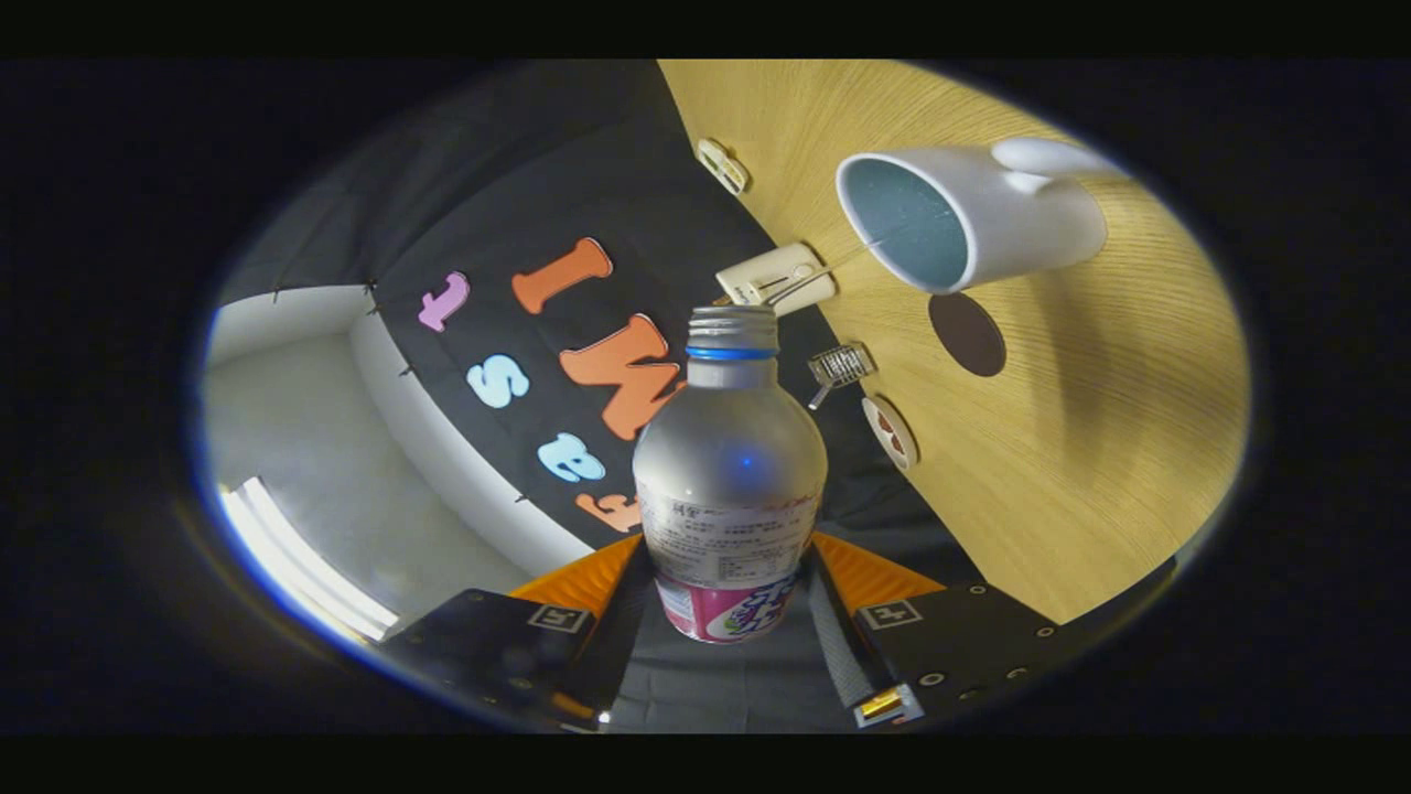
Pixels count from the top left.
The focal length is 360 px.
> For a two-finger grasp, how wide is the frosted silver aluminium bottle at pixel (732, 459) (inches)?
2.2
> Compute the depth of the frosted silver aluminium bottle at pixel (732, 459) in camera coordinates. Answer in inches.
3.6
